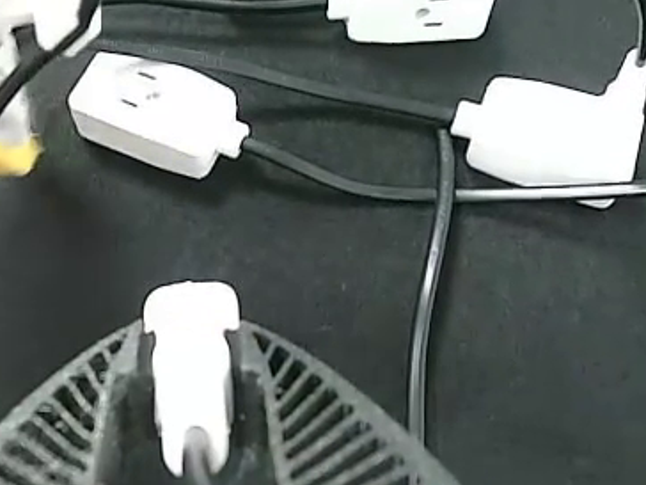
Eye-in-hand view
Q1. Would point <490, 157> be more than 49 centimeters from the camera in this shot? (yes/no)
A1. No

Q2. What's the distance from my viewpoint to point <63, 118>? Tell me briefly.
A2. 26.9 centimeters or so.

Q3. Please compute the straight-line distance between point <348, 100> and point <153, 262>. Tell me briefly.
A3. Close to 8.7 centimeters.

